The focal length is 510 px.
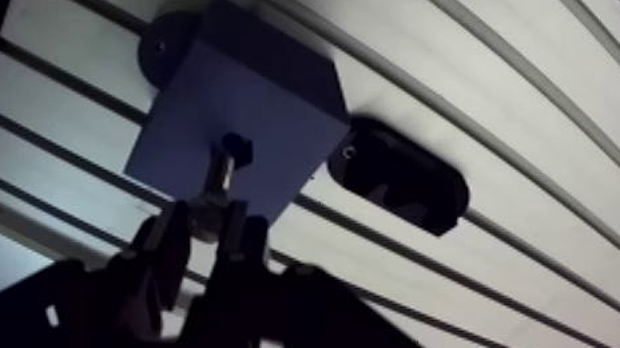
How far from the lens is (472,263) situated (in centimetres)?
37.0

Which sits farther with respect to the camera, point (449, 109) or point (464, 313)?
point (464, 313)

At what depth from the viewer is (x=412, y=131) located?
0.302 metres

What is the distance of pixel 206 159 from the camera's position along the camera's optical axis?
0.730 ft

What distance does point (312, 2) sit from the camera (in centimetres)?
25.4

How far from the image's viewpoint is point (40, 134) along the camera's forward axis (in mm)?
286

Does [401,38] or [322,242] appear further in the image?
[322,242]

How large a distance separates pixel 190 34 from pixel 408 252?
22.4 centimetres

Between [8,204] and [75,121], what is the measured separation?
0.095 metres

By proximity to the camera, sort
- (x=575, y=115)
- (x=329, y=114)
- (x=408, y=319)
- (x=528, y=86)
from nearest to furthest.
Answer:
(x=329, y=114), (x=528, y=86), (x=575, y=115), (x=408, y=319)

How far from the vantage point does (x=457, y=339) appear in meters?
0.426

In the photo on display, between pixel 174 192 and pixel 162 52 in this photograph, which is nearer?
pixel 174 192

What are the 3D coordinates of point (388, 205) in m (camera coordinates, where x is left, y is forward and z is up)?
(-0.044, 0.285, -0.018)

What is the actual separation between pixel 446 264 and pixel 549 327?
0.160 metres

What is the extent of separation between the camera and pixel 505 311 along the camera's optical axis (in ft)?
1.341

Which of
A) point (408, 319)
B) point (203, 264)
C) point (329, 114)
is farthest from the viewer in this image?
point (408, 319)

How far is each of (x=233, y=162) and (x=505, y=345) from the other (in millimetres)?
358

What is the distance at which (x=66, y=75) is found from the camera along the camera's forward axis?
27.4 cm

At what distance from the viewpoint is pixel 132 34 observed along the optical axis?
0.257 meters

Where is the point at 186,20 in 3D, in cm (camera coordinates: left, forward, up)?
(6.3, 24.9, 7.8)

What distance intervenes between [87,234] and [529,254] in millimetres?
333

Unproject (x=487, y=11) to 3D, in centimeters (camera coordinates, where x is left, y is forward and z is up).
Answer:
(-9.8, 26.0, 8.9)

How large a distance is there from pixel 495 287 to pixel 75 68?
343 millimetres
